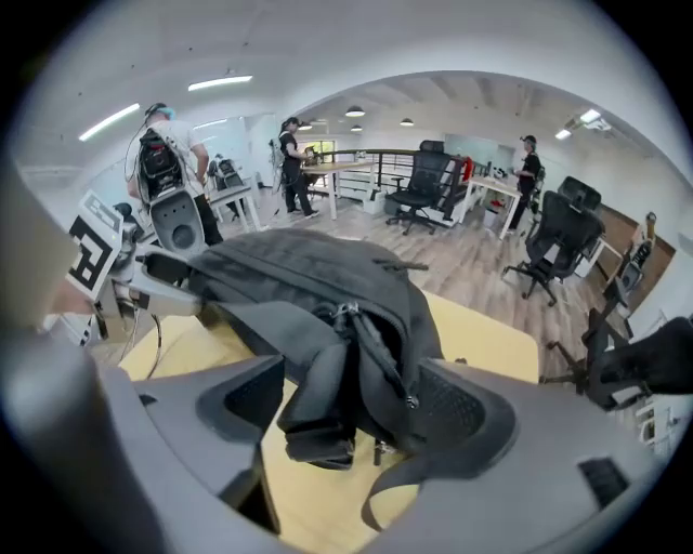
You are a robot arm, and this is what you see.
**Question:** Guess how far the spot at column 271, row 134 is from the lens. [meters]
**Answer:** 3.377 m

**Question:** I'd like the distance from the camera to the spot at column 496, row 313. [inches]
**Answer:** 41.2 in

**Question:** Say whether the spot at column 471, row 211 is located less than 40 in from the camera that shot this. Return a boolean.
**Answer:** false

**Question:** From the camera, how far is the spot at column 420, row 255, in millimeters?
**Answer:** 1630 mm

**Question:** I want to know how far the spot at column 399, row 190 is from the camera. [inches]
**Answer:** 79.5 in

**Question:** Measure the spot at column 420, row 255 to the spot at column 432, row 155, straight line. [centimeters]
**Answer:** 135.7 cm

